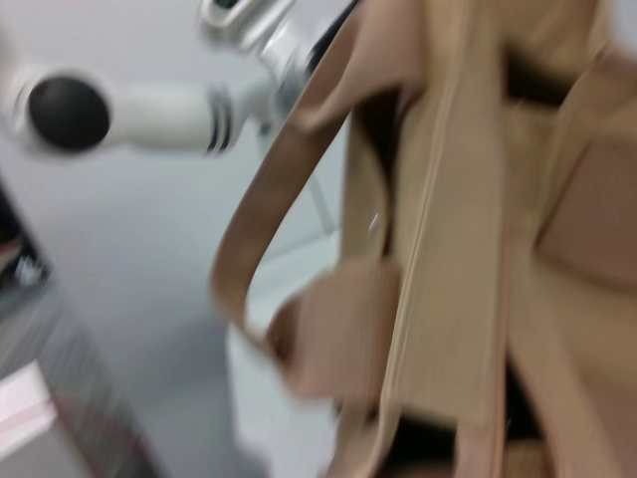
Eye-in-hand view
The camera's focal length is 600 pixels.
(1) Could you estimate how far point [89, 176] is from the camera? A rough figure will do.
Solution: Approximately 0.85 m.
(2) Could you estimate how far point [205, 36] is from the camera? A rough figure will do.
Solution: Approximately 0.42 m.
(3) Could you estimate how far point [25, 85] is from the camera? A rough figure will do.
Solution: Approximately 0.45 m.
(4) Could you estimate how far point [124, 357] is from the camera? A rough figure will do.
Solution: Approximately 0.93 m.
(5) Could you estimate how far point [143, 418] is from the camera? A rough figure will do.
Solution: Approximately 0.97 m.
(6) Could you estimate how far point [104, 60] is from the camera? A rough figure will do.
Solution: Approximately 0.82 m.
